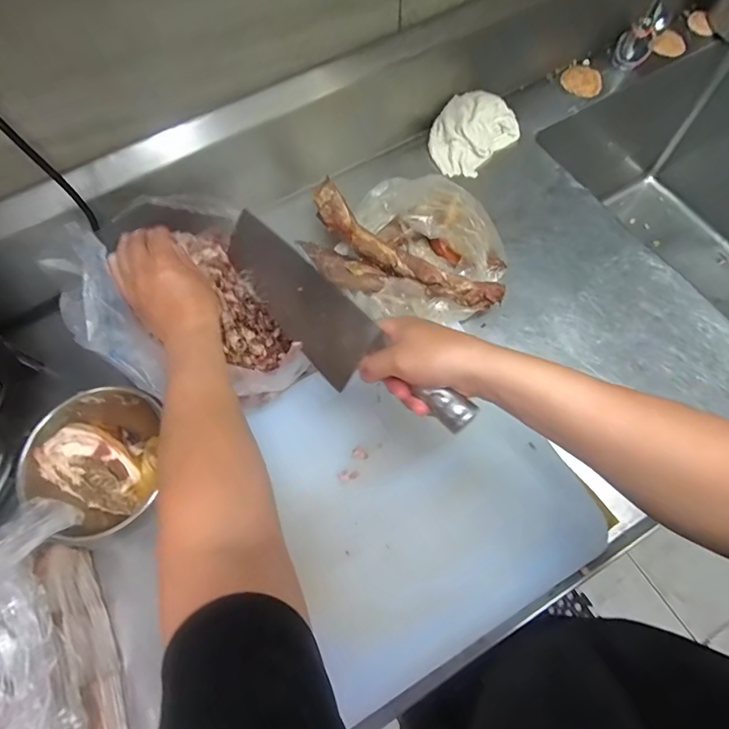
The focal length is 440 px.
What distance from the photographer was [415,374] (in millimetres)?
368

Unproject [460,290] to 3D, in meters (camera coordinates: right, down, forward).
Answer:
(0.128, -0.098, 0.589)

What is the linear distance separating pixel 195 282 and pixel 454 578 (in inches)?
16.75

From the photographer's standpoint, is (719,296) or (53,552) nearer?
(53,552)

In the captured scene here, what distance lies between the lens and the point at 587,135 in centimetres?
117.7

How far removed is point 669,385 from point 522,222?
318mm

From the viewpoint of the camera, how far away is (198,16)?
1.643 feet

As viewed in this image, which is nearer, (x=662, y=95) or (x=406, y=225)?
(x=406, y=225)

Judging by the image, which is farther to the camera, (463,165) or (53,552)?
(463,165)

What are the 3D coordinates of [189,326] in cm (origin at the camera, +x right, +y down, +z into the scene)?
(-17.1, -3.7, 43.1)

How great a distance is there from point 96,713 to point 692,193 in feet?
4.606

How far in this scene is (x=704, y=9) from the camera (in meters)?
0.848

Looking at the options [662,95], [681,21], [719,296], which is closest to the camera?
[681,21]

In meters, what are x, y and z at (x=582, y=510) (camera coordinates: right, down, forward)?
(0.243, 0.162, 0.493)

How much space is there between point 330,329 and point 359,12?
0.454 m

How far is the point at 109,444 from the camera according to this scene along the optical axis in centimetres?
51.1

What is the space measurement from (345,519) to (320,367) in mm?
180

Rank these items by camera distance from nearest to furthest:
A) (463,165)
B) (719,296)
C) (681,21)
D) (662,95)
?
(463,165), (681,21), (662,95), (719,296)

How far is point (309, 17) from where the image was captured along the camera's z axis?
56.3cm

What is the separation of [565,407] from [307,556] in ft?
1.018

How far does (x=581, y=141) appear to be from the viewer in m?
1.195

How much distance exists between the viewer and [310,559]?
47.6cm

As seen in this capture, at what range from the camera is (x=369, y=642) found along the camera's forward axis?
455mm
